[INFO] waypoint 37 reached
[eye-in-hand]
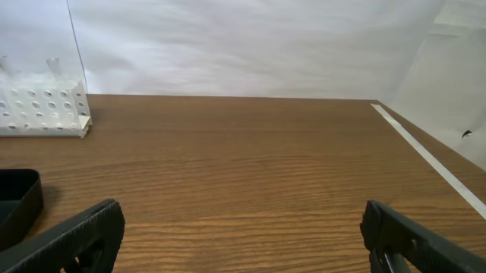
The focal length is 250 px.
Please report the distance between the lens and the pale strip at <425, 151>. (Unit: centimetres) roughly 51.0 cm
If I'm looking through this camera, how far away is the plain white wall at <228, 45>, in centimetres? roughly 57.2 cm
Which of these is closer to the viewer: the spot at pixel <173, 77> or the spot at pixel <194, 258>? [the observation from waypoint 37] the spot at pixel <194, 258>
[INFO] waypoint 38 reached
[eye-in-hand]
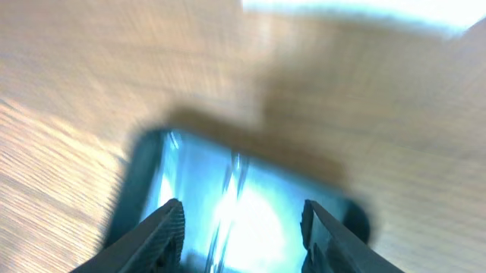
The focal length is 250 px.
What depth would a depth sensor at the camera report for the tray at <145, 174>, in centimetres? roughly 22.1 cm
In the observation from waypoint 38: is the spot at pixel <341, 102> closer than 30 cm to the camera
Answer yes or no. yes
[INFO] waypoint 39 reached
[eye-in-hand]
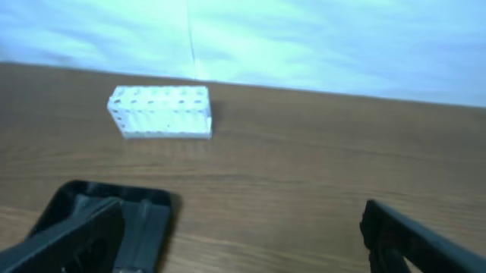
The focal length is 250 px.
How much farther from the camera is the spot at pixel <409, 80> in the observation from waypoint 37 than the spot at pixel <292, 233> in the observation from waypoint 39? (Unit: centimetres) 31.0 cm
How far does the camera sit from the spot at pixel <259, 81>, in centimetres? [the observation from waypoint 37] roughly 63.5 cm
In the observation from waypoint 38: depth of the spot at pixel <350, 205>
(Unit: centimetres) roughly 20.4 cm
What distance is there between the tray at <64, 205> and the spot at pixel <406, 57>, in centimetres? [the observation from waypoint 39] roughly 68.8 cm
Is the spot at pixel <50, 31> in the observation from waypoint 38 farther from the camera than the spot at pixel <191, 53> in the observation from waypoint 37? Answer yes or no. no
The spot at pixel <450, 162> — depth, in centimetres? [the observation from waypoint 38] roughly 19.4 cm
